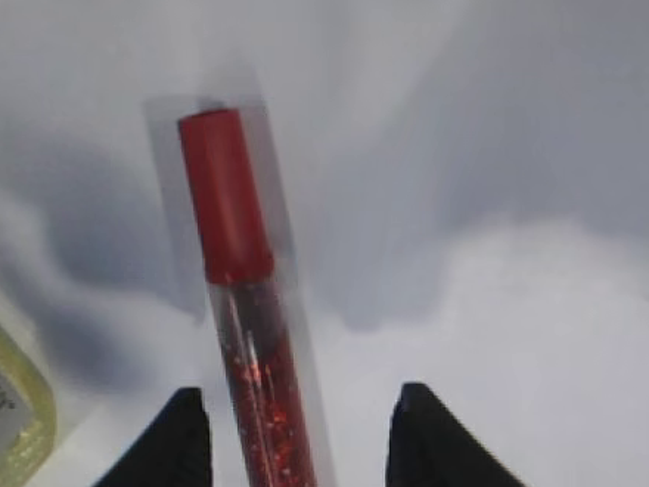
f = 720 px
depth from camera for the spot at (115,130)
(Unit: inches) Roughly 5.8 inches.
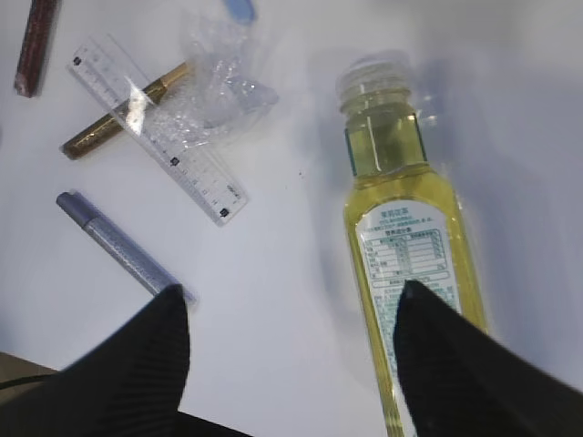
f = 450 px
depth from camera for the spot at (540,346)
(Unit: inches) Roughly 10.1 inches.
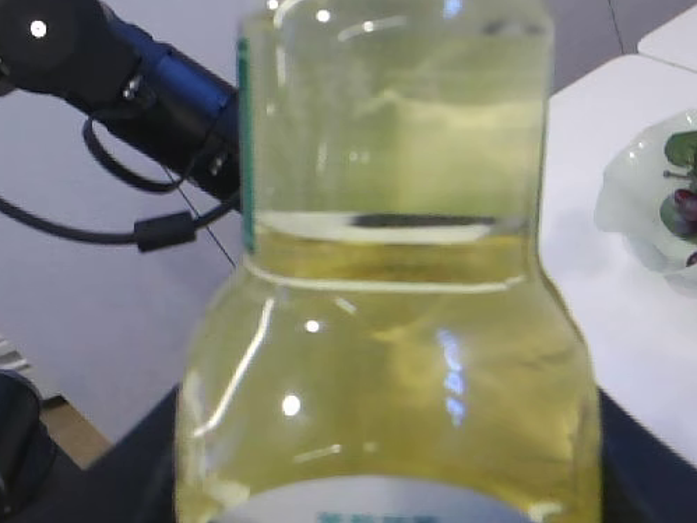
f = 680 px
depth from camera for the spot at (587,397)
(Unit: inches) Roughly 3.8 inches.
